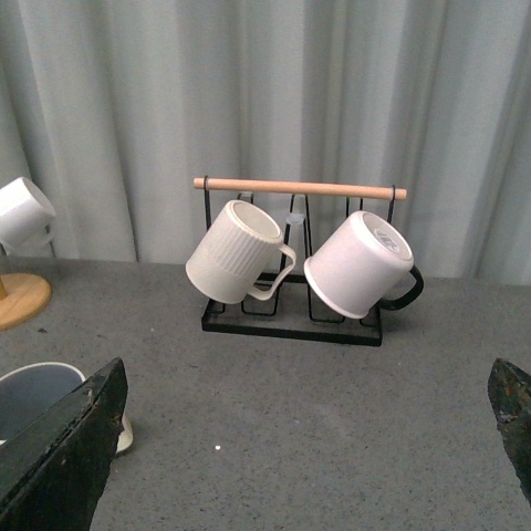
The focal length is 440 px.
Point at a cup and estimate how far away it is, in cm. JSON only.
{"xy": [226, 264], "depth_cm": 48.6}
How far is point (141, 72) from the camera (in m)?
0.572
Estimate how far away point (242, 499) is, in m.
0.367
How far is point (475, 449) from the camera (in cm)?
40.8
